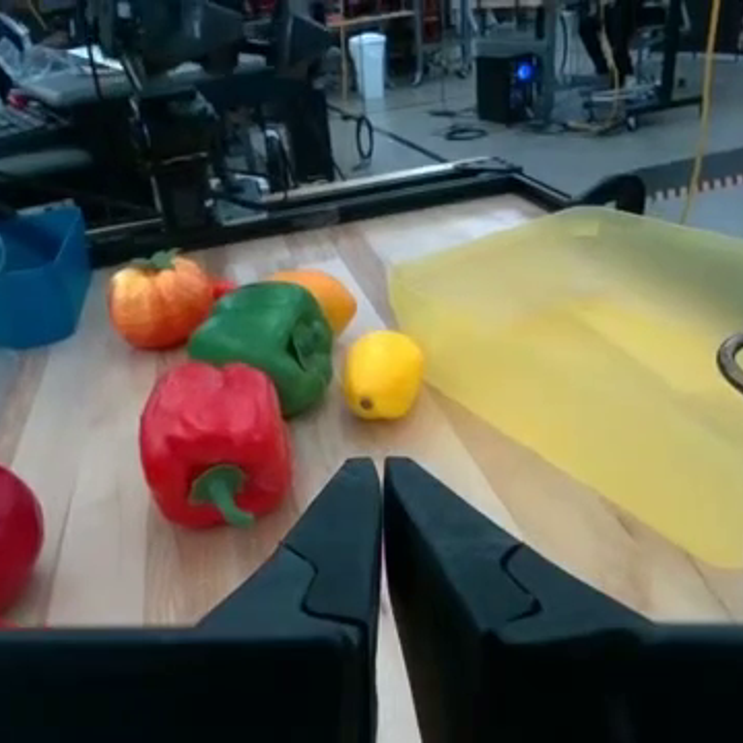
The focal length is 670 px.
Prompt: Suppose the yellow tray at (570, 316) moved straight down the image without any sideways drift. Would it end up in the left half of the frame?
Response: no

Prompt: After spinning the image a full circle, would the red pepper at (213, 434) lie left or right of centre?
Response: left

Prompt: Of left or right, which half of the picture contains the red pepper at (213, 434)?
Response: left

